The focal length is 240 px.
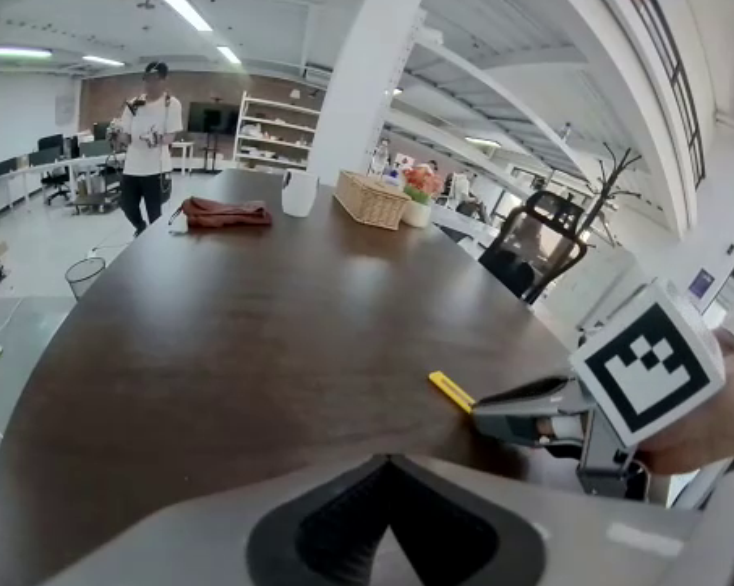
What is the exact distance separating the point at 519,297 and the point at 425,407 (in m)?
1.136

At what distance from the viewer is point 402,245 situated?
595mm

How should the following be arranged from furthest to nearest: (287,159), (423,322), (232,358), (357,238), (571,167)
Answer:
(287,159) → (571,167) → (357,238) → (423,322) → (232,358)

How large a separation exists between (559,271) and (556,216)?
0.982 feet

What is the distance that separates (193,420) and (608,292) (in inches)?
214.65

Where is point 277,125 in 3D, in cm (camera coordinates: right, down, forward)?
(-176.3, -336.4, 443.6)

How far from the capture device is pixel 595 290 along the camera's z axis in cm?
339.4

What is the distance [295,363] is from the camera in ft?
0.693

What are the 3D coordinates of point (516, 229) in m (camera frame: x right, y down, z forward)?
(0.792, -0.375, 1.196)

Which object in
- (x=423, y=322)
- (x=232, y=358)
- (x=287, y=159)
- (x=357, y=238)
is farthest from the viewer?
(x=287, y=159)

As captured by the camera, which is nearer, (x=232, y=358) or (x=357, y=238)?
(x=232, y=358)

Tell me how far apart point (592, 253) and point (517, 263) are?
4.170 meters

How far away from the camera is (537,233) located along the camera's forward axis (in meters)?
1.096

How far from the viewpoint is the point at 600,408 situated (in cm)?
10.2

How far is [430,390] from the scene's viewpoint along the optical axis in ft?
0.741

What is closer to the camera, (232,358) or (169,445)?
(169,445)

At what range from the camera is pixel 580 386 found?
0.405 feet

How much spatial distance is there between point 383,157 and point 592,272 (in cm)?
442.9

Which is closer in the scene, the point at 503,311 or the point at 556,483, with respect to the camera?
the point at 556,483

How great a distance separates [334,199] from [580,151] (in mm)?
4262

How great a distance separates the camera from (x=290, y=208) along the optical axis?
21.04 inches

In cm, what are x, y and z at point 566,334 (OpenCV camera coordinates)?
(305.5, 51.6, 302.4)

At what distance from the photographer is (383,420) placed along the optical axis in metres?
0.183
